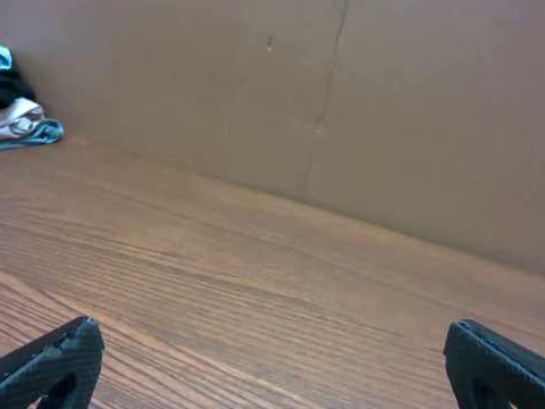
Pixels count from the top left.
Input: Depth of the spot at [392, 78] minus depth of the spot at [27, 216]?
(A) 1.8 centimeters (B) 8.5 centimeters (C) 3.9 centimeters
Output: (B) 8.5 centimeters
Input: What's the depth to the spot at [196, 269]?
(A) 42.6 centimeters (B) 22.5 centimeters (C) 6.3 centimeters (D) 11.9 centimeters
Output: (A) 42.6 centimeters
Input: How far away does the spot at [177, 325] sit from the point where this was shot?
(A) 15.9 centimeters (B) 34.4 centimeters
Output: (B) 34.4 centimeters
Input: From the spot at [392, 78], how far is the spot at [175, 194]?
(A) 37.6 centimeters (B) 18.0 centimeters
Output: (A) 37.6 centimeters
